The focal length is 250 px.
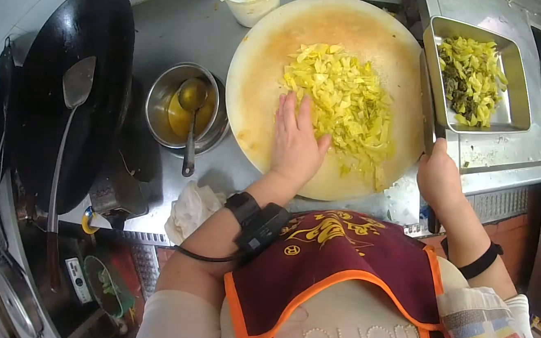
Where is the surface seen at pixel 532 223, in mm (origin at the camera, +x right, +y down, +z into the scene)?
(1738, 422, 962)

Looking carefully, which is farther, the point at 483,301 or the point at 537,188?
the point at 537,188

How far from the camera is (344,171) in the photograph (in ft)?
1.372

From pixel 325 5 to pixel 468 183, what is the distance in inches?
17.04

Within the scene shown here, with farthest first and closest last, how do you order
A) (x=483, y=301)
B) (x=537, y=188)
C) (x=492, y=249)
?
(x=537, y=188)
(x=492, y=249)
(x=483, y=301)

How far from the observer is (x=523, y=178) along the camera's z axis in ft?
1.065

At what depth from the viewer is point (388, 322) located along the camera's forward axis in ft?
0.528

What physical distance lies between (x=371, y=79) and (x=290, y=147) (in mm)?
180

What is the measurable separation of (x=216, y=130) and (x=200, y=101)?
0.069 m

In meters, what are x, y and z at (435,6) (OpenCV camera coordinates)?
(0.301, -0.320, 0.329)

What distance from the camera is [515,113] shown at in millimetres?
313

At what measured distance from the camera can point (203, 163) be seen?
1.715ft

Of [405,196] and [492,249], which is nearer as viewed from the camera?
[492,249]

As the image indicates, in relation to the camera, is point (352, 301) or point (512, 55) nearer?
point (352, 301)

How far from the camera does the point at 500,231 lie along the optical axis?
1.066 m

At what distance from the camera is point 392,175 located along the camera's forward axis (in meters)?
0.419

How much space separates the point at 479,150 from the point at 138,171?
0.730 m

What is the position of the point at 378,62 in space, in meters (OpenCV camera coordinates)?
(0.191, -0.198, 0.399)

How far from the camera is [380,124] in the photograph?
0.389 metres

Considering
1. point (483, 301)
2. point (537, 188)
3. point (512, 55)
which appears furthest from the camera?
point (537, 188)

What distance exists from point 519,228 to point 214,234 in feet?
6.162

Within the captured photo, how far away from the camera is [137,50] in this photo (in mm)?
522

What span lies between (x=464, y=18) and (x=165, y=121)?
0.682 metres
